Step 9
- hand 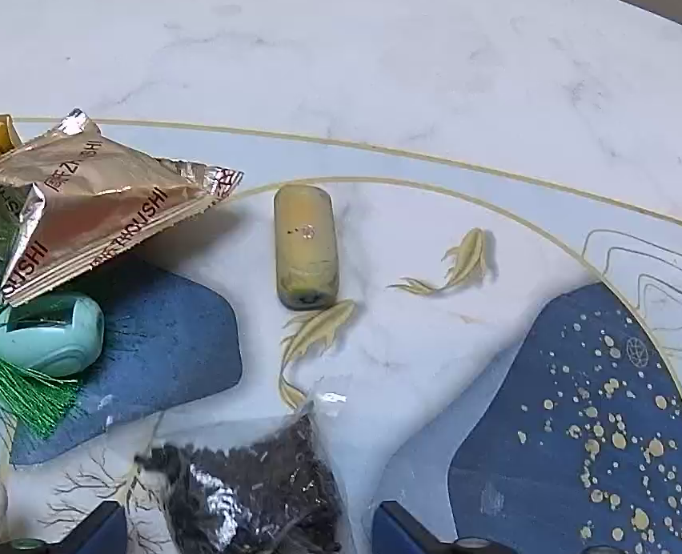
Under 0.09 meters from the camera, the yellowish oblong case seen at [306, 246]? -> no
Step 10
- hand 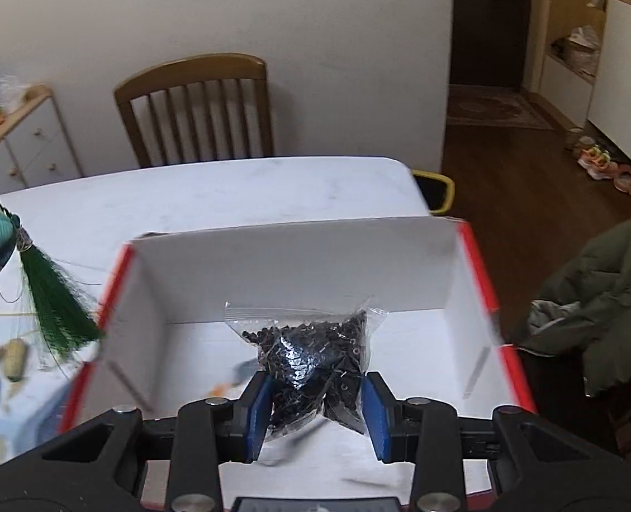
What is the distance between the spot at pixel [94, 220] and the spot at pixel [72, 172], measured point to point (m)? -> 0.941
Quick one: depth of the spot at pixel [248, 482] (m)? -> 0.277
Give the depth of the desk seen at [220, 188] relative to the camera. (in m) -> 0.575
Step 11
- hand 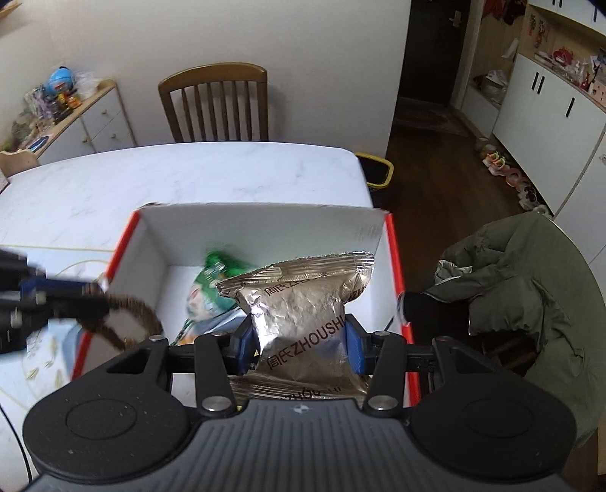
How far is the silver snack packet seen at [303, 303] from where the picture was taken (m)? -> 0.133
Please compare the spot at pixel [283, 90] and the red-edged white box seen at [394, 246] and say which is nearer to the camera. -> red-edged white box seen at [394, 246]
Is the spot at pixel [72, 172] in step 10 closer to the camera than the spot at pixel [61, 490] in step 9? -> no
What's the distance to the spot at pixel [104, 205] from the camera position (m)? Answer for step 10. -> 0.579
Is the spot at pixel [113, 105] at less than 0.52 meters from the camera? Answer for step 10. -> no
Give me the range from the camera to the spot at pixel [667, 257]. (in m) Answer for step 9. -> 0.253
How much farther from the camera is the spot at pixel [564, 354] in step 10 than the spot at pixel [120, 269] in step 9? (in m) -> 0.410
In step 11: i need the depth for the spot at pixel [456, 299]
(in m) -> 0.610
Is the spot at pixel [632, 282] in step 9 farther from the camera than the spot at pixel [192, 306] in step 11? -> no
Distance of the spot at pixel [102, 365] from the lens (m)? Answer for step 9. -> 0.193
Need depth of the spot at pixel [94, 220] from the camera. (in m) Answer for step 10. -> 0.551
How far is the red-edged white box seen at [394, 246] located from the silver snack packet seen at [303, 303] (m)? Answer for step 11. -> 0.149
